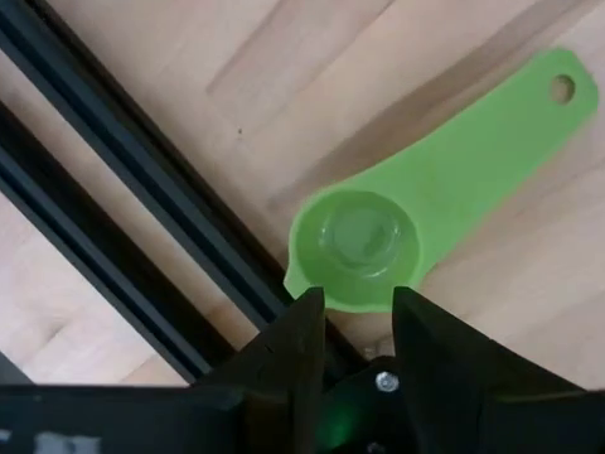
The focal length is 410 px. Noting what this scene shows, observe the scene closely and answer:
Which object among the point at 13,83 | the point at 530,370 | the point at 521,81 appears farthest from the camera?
the point at 13,83

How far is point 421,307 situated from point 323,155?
94mm

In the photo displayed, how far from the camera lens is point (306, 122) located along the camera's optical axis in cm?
16.7

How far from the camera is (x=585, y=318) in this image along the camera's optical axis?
6.45 inches

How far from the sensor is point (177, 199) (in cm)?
17.1

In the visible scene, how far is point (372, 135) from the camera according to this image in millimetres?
162

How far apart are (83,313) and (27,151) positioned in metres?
0.090

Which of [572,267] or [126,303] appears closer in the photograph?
[572,267]

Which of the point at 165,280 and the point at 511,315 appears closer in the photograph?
the point at 511,315

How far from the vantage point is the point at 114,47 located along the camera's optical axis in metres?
0.176

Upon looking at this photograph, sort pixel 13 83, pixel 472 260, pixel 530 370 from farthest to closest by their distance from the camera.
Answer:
1. pixel 13 83
2. pixel 472 260
3. pixel 530 370

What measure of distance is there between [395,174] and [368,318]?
75mm

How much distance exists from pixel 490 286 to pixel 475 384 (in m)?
0.123

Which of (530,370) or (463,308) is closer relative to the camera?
(530,370)

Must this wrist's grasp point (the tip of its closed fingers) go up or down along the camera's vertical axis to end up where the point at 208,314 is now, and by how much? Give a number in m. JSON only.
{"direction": "down", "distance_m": 0.024}

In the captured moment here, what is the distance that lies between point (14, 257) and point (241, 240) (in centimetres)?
13.5

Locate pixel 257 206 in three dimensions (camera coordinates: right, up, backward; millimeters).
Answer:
(-20, 9, -183)

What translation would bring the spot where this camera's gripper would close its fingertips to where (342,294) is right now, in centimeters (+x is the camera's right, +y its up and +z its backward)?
(0.2, -0.7, -5.8)

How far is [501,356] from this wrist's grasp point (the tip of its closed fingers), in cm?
4.6

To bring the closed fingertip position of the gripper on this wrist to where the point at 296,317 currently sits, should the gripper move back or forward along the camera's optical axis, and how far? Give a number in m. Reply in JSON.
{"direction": "back", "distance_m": 0.024}

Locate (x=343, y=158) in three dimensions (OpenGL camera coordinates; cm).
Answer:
(1.7, 2.8, -16.7)

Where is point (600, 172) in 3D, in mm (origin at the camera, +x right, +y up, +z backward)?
(111, 20, -146)

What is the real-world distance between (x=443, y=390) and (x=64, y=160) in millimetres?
196

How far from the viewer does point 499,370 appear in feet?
0.202

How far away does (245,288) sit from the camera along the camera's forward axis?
179 millimetres

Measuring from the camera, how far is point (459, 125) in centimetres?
14.3

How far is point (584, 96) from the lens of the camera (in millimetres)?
139
